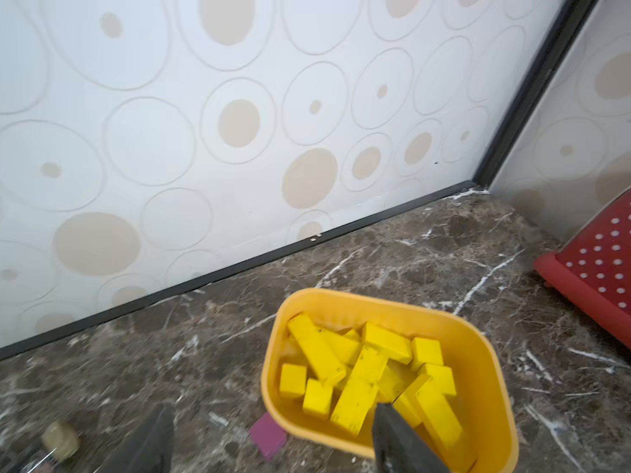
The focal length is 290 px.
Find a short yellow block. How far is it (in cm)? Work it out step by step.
Position in the image: (383, 339)
Edge pixels: (363, 333), (411, 354)
Span in pixels = sqrt((411 - 363)**2 + (354 - 333)**2) = 52 px
Actual span ~ 6.4 cm
Depth = focal length * actual span / span in pixels = 290 * 6.4 / 52 = 35.7 cm
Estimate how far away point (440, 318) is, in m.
0.349
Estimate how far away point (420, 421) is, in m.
0.311
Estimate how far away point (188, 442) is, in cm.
32.9
